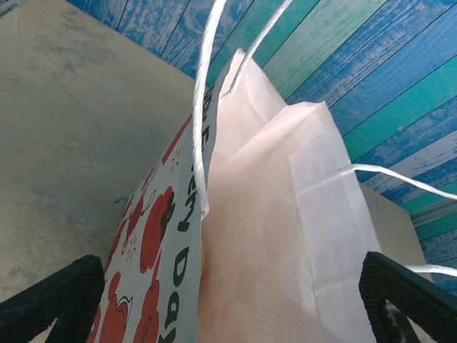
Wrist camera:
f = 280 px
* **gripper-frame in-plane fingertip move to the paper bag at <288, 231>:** right by 4.8 centimeters, down by 7.8 centimeters
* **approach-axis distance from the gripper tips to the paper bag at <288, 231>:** 11.5 centimeters
